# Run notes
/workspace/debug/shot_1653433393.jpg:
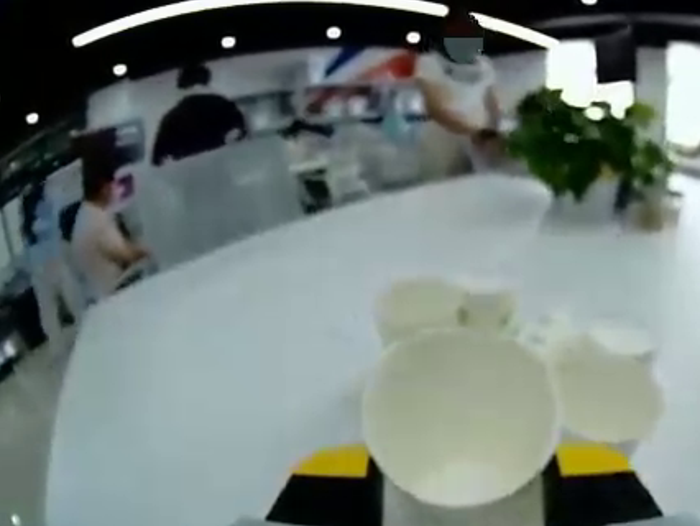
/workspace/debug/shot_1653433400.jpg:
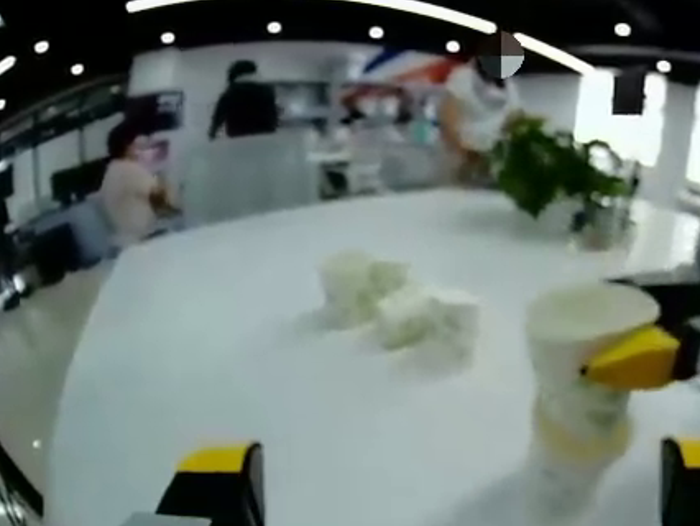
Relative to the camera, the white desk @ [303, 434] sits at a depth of 11.7 inches.
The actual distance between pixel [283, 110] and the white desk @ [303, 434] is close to 198.8 inches.
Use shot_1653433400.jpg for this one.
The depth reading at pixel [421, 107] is 187.2 inches.
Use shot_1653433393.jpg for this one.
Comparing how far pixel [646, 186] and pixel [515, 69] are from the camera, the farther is pixel [515, 69].
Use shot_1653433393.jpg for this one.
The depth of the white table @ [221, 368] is 15.3 inches.
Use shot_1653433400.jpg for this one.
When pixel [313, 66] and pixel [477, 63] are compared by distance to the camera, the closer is pixel [477, 63].
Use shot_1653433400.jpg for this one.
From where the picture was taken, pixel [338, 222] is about 37.8 inches away.
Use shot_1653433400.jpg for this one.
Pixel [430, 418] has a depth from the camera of 11.8 inches.
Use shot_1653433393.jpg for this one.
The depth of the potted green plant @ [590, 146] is 21.5 inches.
